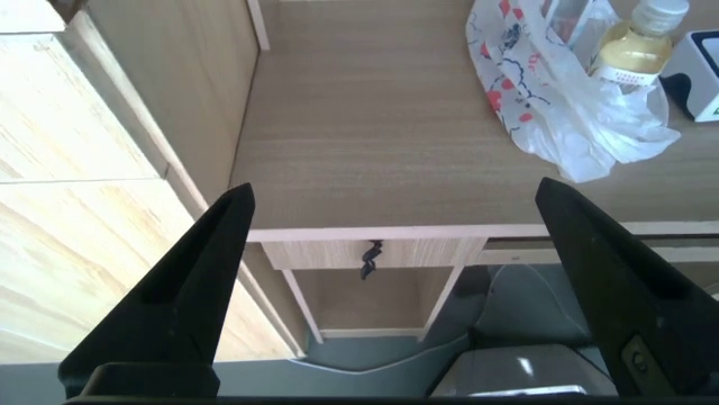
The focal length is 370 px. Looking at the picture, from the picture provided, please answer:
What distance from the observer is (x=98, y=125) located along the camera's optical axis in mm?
248

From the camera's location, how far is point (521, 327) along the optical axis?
3.365 ft

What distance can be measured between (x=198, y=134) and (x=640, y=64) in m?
0.433

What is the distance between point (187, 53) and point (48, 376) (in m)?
1.134

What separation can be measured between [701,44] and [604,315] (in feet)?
1.974

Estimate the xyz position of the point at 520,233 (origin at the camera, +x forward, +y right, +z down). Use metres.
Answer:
(0.417, 0.180, 0.026)

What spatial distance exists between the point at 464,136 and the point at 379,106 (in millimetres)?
123

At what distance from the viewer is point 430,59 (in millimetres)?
568

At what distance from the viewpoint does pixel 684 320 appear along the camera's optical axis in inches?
2.89

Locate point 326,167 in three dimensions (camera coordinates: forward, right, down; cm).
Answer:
(45.0, -4.1, -5.2)

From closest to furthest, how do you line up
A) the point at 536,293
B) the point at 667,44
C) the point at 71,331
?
the point at 667,44, the point at 71,331, the point at 536,293

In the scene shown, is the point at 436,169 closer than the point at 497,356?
Yes

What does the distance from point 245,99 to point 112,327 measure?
47.6cm

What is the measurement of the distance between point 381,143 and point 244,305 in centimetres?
32.5

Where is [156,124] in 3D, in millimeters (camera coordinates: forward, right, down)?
(276, -153, -65)

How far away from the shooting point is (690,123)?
499 millimetres

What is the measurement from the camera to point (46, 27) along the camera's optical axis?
0.624 ft

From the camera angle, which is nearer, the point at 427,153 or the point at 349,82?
the point at 427,153

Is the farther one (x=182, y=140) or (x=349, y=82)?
(x=349, y=82)

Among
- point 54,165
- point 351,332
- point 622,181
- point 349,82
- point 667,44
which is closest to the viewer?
point 54,165

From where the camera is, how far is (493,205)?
419 mm

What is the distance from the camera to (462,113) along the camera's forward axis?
50.3 centimetres

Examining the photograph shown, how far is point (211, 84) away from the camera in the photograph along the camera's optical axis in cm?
38.7
